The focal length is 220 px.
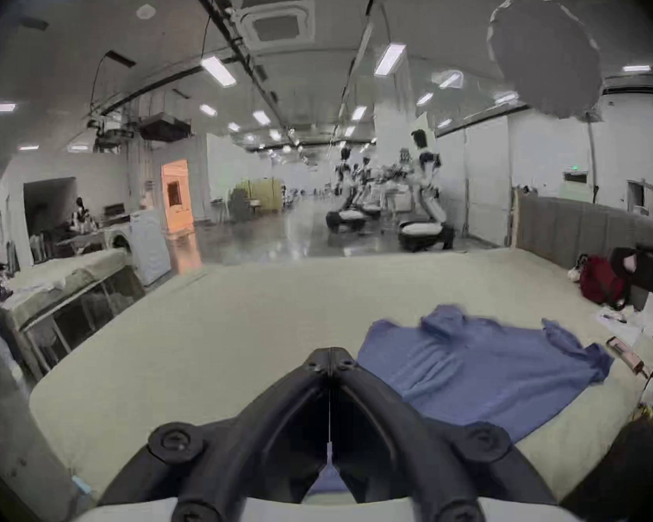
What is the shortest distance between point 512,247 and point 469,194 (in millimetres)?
2345

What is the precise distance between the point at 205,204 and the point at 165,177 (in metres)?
1.919

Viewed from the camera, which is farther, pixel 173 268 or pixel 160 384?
pixel 173 268

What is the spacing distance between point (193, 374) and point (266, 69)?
8061 mm

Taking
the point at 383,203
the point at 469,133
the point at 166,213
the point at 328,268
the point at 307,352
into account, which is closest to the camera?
the point at 307,352

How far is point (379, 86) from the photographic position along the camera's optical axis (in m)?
4.738

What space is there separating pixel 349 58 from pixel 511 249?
7143 millimetres

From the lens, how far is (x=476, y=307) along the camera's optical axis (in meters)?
0.564

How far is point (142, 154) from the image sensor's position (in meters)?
5.000

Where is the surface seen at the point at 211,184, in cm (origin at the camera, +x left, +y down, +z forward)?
(357.8, -234.9, 604.7)

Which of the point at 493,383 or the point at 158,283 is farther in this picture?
the point at 158,283

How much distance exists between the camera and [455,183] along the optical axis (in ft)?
10.603

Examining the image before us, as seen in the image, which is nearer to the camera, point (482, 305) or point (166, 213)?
point (482, 305)

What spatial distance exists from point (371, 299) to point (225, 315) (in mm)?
461

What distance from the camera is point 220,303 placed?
705mm

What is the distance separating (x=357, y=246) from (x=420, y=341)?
269.3 centimetres

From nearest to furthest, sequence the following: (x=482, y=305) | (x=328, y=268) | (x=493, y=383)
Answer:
(x=493, y=383), (x=482, y=305), (x=328, y=268)

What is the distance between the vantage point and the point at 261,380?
0.385 metres

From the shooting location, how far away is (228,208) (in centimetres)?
645.9

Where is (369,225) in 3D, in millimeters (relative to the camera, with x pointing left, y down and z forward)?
(-861, -706, 4352)

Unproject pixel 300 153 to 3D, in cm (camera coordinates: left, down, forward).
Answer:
(94.5, -385.2, 731.5)

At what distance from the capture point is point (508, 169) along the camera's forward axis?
195.4 centimetres

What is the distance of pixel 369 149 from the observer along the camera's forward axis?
7485mm
